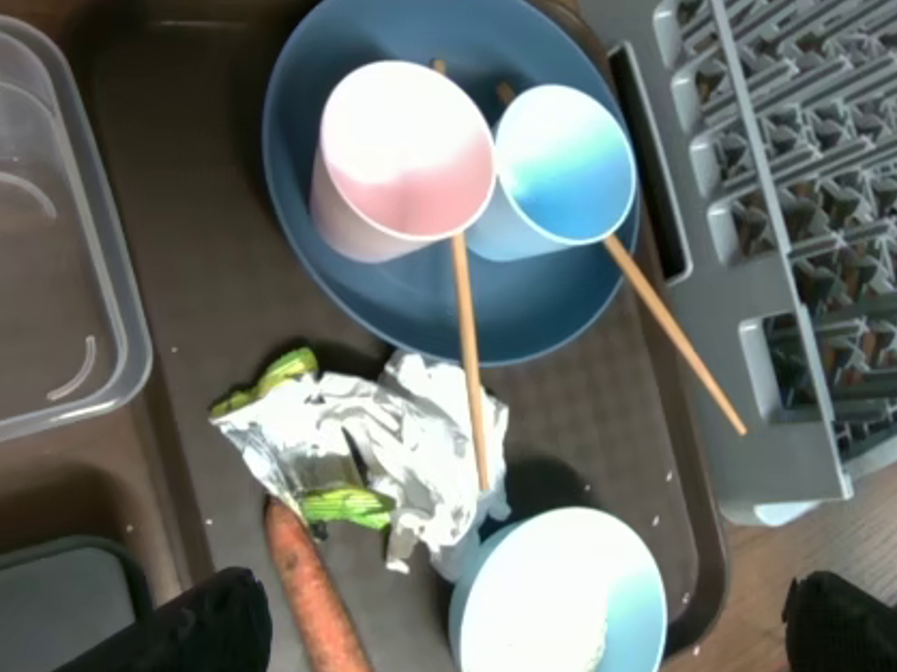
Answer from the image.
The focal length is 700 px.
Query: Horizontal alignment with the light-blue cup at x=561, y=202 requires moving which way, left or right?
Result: right
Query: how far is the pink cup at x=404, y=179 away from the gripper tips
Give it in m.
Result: 0.258 m
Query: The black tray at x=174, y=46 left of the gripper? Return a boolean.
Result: true
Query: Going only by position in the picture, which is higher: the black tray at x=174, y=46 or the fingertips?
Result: the black tray at x=174, y=46
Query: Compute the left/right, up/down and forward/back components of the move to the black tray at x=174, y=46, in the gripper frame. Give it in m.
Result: left by 0.170 m, up by 0.062 m and forward by 0.295 m
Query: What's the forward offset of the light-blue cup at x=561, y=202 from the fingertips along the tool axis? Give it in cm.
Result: 29.7 cm
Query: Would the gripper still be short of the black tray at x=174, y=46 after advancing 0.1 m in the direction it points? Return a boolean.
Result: true
